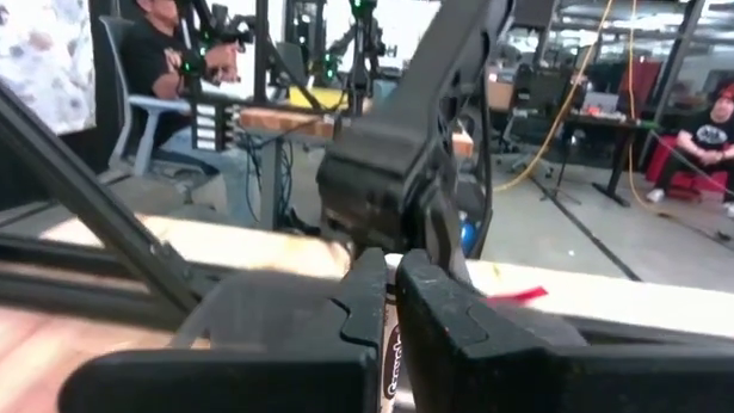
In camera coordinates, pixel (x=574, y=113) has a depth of 3.49 m.
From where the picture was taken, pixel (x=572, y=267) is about 2.32 m away.
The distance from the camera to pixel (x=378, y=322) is 0.07 m.
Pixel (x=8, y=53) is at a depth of 1.99 m.
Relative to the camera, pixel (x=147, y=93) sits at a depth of 1.74 m.
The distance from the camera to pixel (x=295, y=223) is 1.61 m.
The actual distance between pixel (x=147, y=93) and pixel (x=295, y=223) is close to 0.93 m.
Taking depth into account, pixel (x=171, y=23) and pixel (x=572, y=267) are 2.44 m apart.
